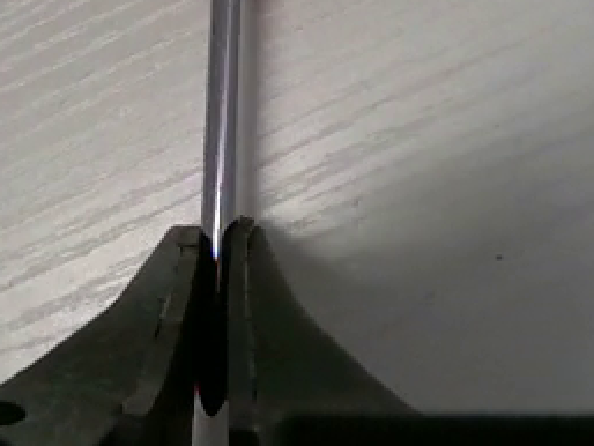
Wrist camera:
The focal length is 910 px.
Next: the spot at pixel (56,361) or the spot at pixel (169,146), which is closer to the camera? spot at pixel (56,361)
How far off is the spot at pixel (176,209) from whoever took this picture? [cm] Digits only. 15.4
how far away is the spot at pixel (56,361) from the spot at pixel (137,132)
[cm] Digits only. 7.1
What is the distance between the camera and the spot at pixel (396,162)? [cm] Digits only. 15.1
